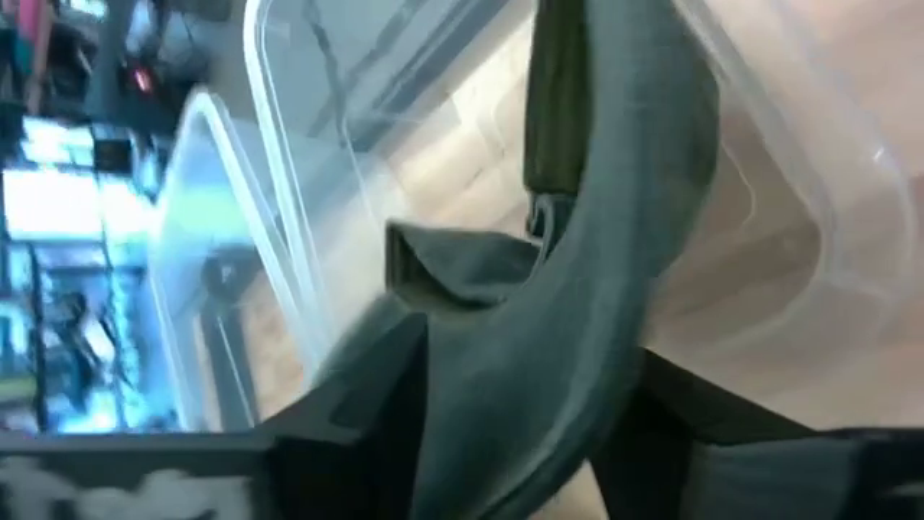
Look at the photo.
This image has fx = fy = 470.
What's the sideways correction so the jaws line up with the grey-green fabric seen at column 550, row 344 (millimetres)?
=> Right by 6 mm.
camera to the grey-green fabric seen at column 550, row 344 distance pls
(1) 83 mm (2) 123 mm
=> 1
